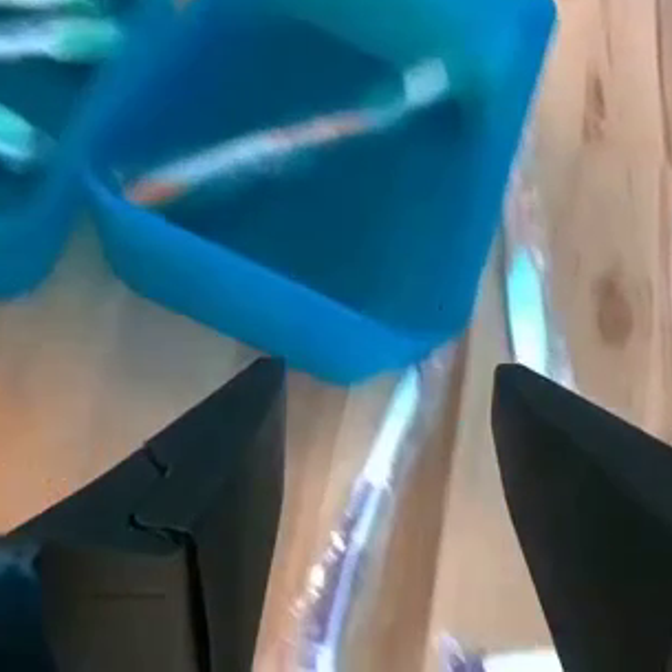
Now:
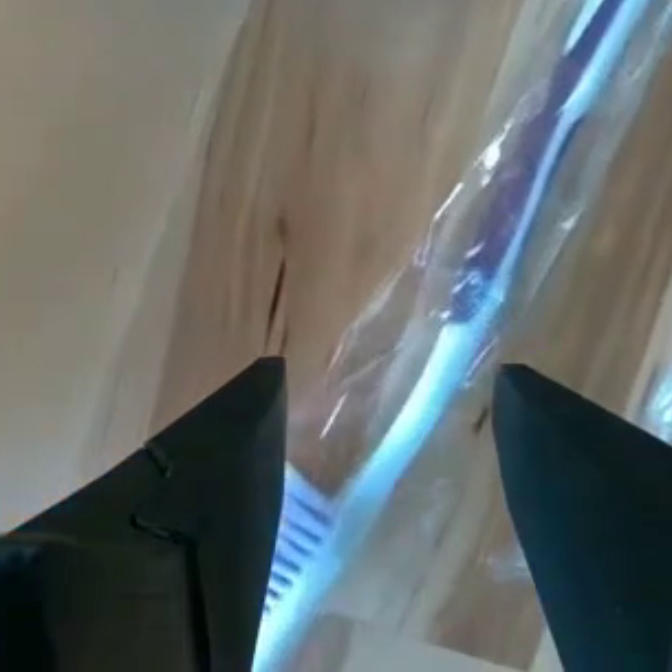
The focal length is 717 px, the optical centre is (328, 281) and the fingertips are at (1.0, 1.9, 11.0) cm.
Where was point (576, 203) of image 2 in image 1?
[365, 596]
